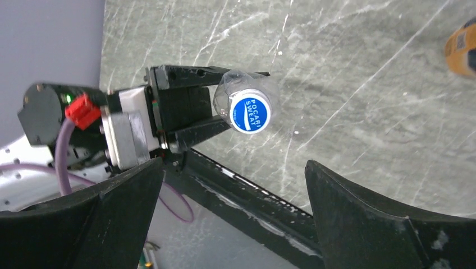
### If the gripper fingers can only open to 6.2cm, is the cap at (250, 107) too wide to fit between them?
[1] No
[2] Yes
[1]

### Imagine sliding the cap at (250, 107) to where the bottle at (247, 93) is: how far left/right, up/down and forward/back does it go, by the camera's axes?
0.2cm to the left / 1.0cm up / 0.1cm forward

